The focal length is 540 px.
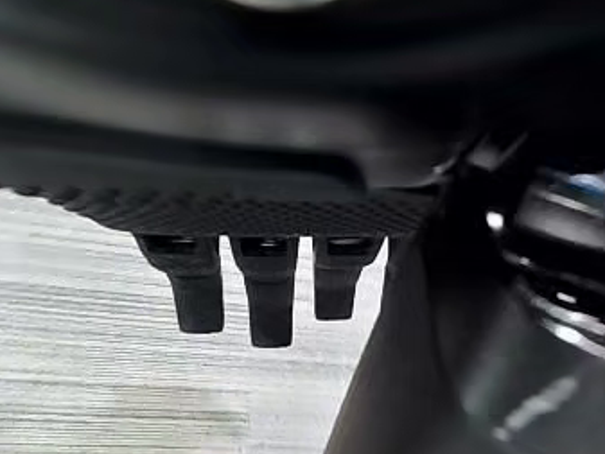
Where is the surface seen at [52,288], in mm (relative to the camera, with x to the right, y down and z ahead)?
(-261, 66, 589)

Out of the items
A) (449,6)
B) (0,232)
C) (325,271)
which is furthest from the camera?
(0,232)

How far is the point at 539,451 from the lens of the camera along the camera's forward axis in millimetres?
52

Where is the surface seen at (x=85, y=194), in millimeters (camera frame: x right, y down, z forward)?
(-28, -4, 75)

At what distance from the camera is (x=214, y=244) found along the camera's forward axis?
13.7 cm

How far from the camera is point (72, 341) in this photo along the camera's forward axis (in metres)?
0.57

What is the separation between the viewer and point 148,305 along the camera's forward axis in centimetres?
60.1

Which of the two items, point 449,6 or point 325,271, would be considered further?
point 325,271

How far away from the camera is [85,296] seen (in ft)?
1.94

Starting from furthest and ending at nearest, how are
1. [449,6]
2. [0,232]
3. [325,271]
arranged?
[0,232]
[325,271]
[449,6]

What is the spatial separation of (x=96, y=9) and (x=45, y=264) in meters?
0.61

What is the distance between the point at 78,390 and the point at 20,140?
552mm

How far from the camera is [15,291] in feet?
1.91

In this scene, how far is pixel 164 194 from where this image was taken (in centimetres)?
7.3

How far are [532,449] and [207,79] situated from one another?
0.161ft

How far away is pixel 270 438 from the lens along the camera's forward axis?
569 millimetres

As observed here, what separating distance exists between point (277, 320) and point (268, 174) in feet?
0.41

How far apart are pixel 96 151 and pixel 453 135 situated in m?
0.04

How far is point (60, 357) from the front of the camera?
55.8 centimetres

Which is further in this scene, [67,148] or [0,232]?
[0,232]

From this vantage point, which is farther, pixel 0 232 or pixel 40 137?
pixel 0 232

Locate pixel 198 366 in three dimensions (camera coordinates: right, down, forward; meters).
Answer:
(-0.112, 0.152, 0.584)
